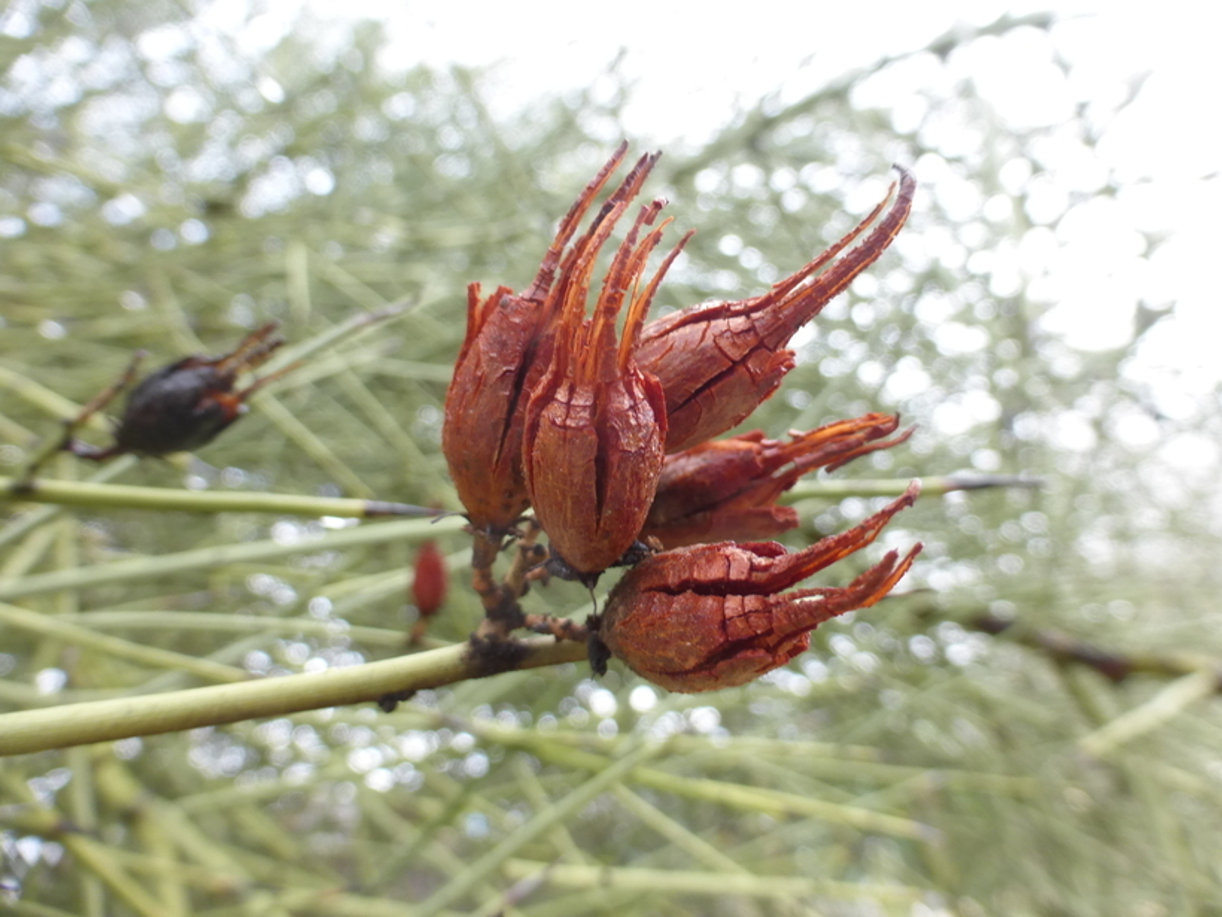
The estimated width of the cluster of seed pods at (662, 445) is 3 cm.
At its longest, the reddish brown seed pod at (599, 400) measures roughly 2 cm.
